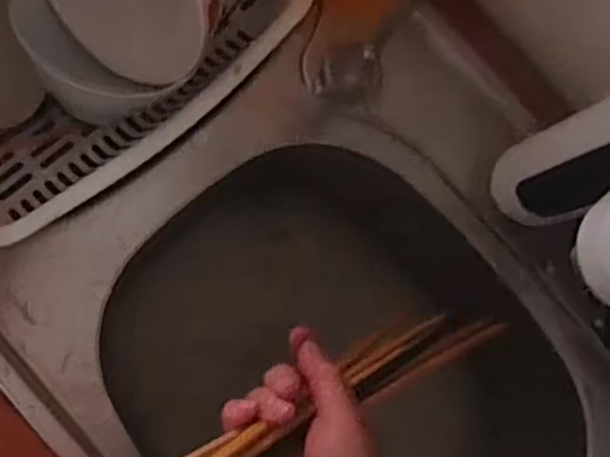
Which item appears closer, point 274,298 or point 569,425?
point 569,425

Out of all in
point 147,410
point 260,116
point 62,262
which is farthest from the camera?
point 147,410

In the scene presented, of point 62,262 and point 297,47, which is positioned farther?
point 297,47

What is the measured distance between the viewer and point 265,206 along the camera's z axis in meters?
0.654

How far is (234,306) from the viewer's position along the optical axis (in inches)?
25.40

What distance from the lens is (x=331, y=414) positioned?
1.326 ft

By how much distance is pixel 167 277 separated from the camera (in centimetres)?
62.1

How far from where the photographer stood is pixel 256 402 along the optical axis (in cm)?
40.4

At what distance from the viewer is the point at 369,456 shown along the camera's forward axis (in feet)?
1.299

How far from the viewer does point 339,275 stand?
67.7 centimetres

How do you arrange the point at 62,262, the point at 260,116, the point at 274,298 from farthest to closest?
the point at 274,298
the point at 260,116
the point at 62,262

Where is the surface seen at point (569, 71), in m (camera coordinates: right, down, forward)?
(0.176, -0.108, 0.561)

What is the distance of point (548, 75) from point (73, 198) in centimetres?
35.3

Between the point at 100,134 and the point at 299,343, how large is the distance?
25.2cm

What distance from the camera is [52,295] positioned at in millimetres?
474

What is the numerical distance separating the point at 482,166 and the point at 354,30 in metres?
0.135

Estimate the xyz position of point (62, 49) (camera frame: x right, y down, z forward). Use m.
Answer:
(-0.174, -0.129, 0.505)

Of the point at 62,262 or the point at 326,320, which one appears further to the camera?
the point at 326,320

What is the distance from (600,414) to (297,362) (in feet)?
0.840

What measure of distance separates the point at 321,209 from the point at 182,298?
14.7 cm

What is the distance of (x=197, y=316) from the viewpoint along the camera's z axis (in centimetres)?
62.7

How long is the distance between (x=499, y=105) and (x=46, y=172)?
338 mm

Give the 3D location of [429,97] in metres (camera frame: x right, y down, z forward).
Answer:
(0.086, -0.095, 0.571)
